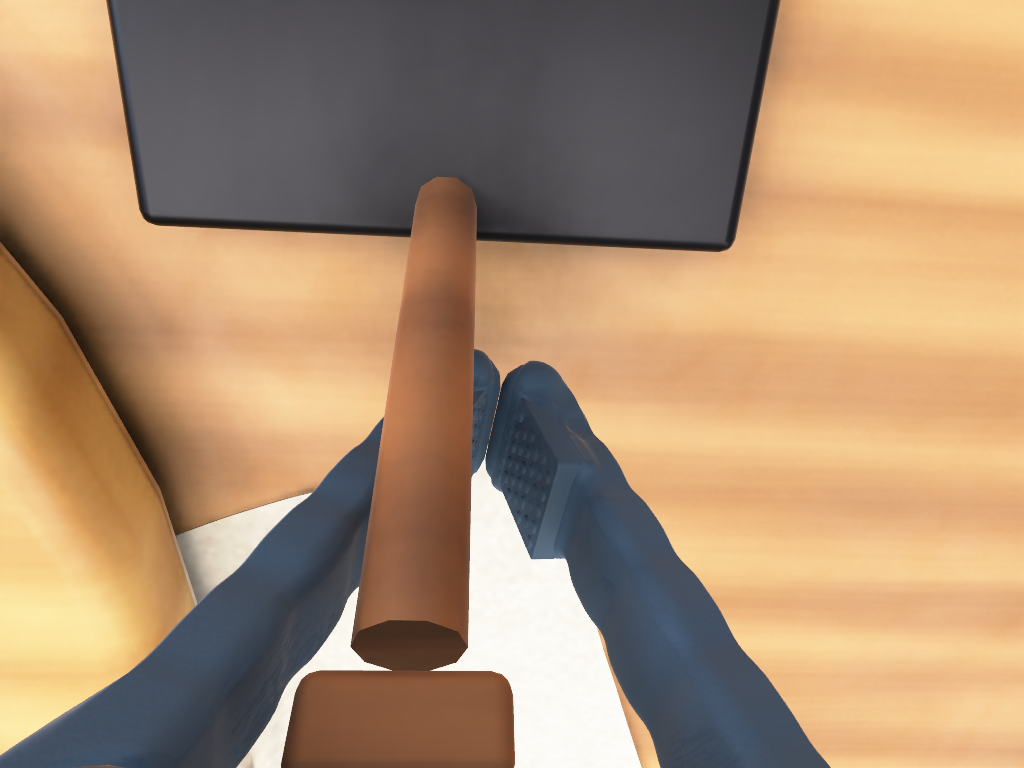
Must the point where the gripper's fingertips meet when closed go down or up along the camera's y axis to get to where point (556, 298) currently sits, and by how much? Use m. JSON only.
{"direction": "up", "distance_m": 0.032}

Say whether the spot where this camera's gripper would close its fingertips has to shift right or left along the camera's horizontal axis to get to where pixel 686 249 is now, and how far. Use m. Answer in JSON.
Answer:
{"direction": "right", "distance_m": 0.053}

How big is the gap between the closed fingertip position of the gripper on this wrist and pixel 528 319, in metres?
0.04

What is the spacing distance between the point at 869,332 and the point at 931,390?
3.3 centimetres

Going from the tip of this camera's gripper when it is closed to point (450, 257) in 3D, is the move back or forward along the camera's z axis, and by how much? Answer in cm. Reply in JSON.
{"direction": "back", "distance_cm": 2.7}

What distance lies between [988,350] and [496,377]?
16.8cm

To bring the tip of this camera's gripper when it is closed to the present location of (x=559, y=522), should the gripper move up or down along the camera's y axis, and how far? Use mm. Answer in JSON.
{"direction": "down", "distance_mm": 22}

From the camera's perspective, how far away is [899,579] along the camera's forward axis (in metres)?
0.26

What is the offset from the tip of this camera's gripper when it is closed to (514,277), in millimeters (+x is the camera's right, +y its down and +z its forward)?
(6, -38, 28)

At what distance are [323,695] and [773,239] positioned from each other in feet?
0.57

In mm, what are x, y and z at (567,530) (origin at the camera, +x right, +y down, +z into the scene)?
(11, 30, 142)

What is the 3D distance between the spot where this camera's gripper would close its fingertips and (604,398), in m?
0.06

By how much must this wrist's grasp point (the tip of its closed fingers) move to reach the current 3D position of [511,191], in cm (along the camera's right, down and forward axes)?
(0.5, -5.7, 0.3)

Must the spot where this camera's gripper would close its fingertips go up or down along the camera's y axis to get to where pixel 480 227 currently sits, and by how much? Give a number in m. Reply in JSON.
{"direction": "up", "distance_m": 0.048}

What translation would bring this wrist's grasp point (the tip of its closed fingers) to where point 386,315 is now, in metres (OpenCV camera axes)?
(-0.033, -0.027, 0.030)

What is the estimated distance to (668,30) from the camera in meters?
0.17

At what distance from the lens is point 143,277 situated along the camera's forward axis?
199 millimetres

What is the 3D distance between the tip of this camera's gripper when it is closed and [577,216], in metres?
0.06

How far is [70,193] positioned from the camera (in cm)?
18.8

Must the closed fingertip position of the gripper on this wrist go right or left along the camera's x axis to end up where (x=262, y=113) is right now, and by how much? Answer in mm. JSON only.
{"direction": "left", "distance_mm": 56}
